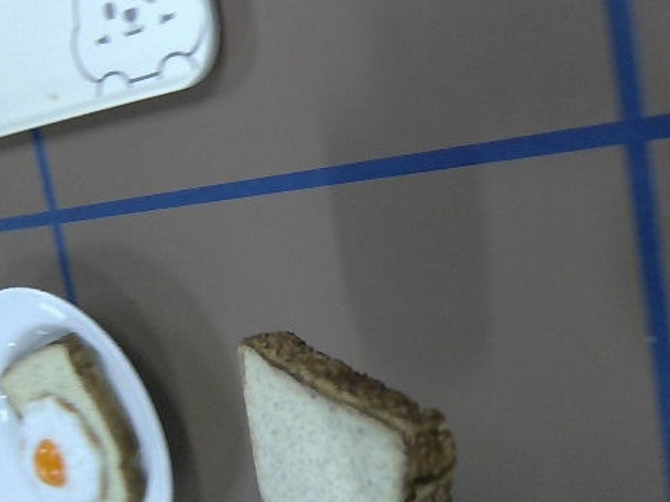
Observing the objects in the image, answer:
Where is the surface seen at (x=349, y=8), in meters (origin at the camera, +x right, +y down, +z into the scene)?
(0.008, -0.125, 0.346)

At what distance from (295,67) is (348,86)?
3.5 centimetres

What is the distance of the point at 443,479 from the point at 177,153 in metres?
0.32

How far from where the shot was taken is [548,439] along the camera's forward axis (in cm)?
33.1

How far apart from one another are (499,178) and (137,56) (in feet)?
0.80

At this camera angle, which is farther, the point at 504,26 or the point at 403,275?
the point at 403,275

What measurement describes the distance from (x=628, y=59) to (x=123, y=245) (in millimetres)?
331

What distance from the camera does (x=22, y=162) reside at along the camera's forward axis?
0.50m

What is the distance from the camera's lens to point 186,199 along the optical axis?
1.394ft

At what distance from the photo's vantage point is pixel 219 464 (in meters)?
0.45

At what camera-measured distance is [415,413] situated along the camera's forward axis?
5.94 inches

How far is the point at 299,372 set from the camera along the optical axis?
0.588 feet

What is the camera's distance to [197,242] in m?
0.43

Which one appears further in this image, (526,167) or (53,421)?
(53,421)

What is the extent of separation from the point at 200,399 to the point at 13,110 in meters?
0.25

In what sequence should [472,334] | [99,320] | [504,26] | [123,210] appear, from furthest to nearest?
[99,320], [123,210], [472,334], [504,26]

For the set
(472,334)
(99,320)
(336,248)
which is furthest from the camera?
(99,320)

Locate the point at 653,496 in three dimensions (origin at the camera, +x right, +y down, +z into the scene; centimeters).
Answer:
(14.6, 11.3, 30.9)

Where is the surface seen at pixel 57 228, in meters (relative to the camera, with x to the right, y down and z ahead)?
(-0.201, -0.017, 0.493)

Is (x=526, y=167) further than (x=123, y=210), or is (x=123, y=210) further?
(x=123, y=210)

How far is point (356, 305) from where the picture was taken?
374mm

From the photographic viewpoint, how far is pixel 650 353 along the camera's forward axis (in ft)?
0.98

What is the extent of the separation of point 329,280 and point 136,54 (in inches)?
7.49
